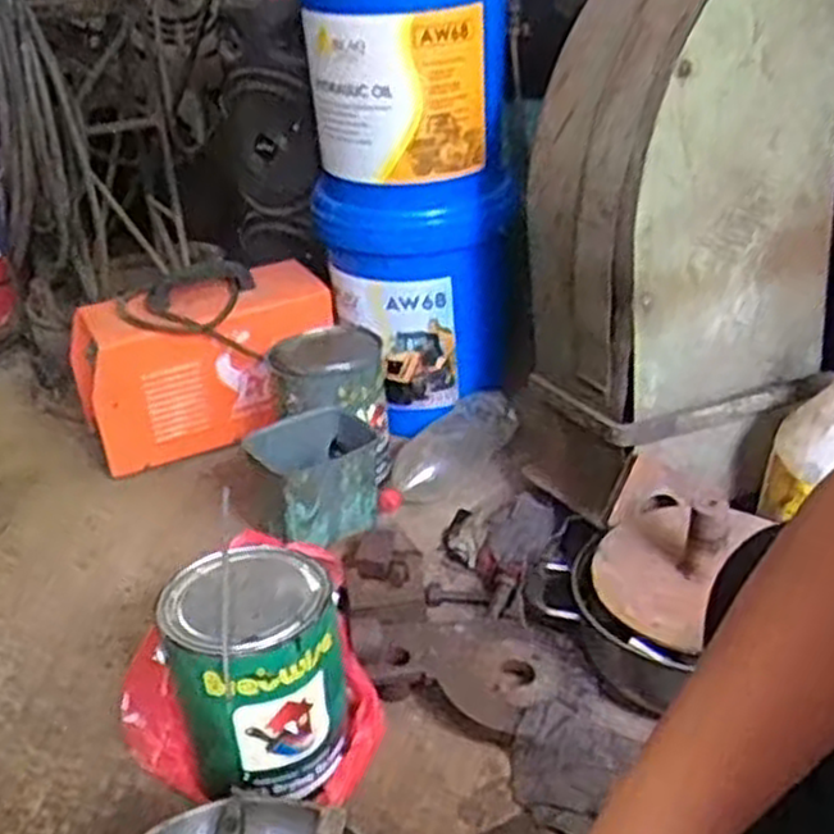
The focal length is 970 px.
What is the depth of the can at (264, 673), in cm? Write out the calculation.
Edge pixels: (251, 545), (251, 792)
Real span ≈ 24.1 cm
Span in the image = 792 − 545 = 247 px
Depth = focal length × real span ÷ span in the image = 970 × 24.1 ÷ 247 = 94.6 cm
